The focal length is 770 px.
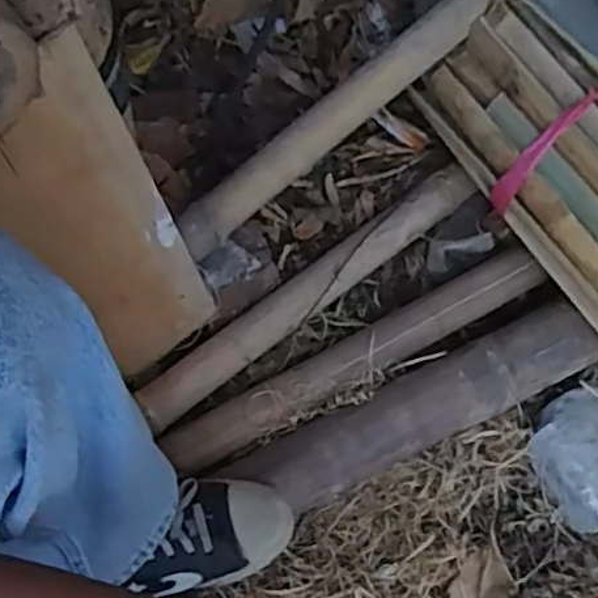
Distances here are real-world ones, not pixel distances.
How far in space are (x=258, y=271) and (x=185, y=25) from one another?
14.05 inches

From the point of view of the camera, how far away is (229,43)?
3.314ft

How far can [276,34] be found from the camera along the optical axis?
3.308 feet

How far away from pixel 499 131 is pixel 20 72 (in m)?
0.57

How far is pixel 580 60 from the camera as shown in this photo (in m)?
0.86

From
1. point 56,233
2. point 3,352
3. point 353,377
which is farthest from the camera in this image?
point 353,377

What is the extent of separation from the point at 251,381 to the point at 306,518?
160 millimetres

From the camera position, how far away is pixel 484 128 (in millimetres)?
865

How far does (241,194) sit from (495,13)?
13.10 inches

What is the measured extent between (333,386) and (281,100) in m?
0.38

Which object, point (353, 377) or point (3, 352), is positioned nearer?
point (3, 352)

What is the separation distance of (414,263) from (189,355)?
11.53 inches

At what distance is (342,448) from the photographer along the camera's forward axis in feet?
2.48

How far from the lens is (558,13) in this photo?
2.984 ft

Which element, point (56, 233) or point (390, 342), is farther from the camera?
point (390, 342)

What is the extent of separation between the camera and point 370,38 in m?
1.03

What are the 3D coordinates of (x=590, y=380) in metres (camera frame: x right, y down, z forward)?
(0.325, 0.094, 0.859)

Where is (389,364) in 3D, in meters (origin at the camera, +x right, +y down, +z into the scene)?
(0.095, 0.072, 0.816)

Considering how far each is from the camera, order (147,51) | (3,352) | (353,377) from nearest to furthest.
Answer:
1. (3,352)
2. (353,377)
3. (147,51)

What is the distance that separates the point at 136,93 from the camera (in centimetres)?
97.9

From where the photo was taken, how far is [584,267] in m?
0.78

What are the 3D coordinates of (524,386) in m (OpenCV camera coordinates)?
(0.235, 0.095, 0.803)

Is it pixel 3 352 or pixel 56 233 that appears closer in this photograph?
pixel 3 352
